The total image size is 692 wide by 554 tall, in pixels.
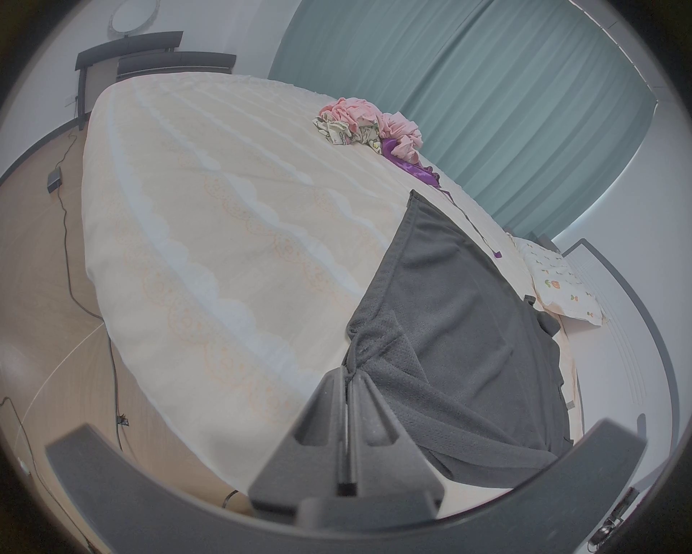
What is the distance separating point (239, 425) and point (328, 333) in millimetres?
68

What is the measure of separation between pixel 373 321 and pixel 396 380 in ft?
0.130

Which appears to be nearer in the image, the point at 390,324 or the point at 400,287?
the point at 390,324

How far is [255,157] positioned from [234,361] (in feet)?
0.687

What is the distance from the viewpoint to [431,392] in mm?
106

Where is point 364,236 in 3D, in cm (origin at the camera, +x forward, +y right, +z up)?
(18.2, 1.9, 4.1)

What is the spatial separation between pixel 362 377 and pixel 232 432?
0.066 metres

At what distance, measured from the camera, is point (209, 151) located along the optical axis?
0.490ft

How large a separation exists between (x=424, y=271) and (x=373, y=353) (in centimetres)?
11.6

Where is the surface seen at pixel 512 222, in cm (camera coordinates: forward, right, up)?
(120.5, 139.4, 45.9)

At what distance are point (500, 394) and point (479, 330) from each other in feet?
0.242

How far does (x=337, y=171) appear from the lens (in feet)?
0.799

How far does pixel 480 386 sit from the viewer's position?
13.1 centimetres

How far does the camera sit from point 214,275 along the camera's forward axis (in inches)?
3.70

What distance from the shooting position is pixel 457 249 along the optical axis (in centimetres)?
25.2

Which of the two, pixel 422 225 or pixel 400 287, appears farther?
pixel 422 225

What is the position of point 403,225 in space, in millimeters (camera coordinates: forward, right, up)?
(225, 73, 65)

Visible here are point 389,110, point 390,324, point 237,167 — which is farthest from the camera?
point 389,110

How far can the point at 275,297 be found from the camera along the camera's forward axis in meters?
0.106

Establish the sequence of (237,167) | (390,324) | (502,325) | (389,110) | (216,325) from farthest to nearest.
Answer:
(389,110), (502,325), (237,167), (390,324), (216,325)

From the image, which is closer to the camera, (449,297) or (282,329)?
(282,329)

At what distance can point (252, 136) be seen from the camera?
206 mm

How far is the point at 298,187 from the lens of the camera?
0.178m
